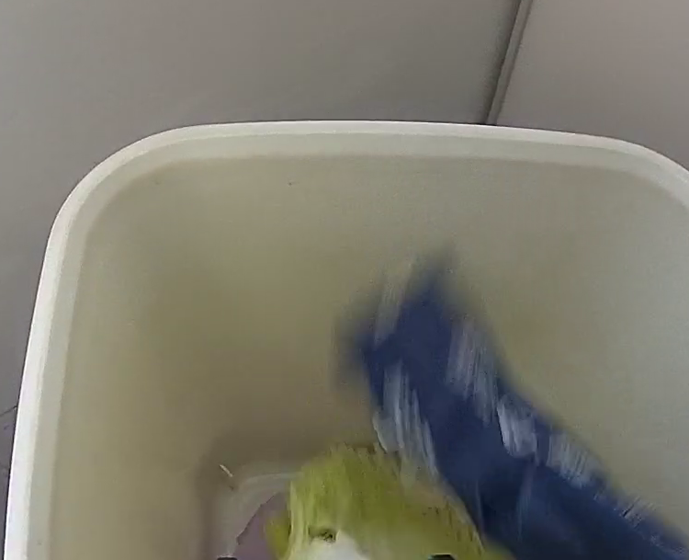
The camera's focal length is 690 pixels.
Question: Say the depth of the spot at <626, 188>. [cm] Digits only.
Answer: 21.1

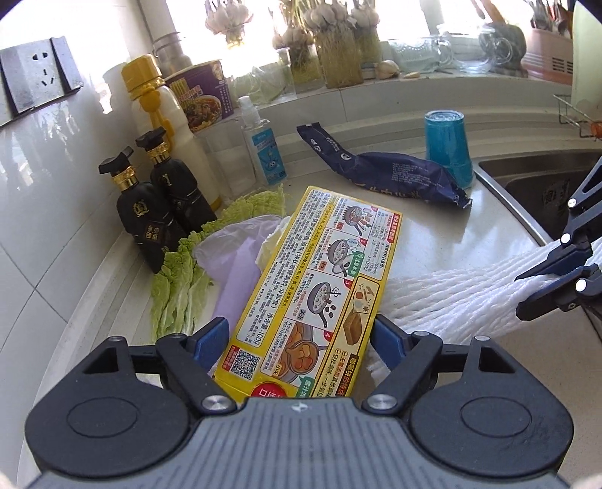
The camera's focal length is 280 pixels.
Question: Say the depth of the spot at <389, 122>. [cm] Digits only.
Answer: 37.5

